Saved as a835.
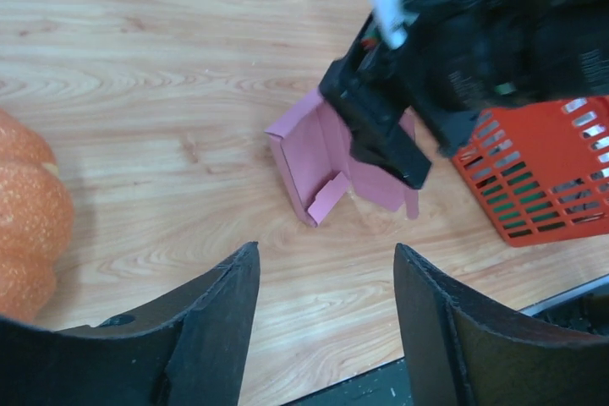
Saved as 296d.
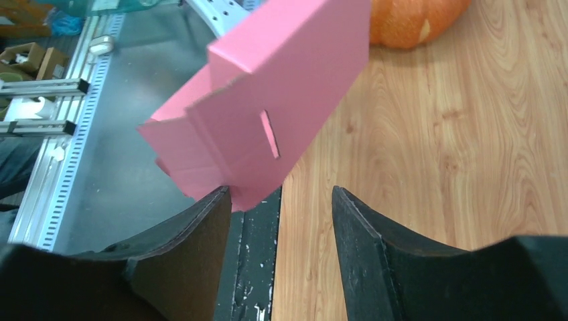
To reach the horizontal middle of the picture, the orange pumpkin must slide left.
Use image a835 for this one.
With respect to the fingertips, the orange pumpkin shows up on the left side of the frame.
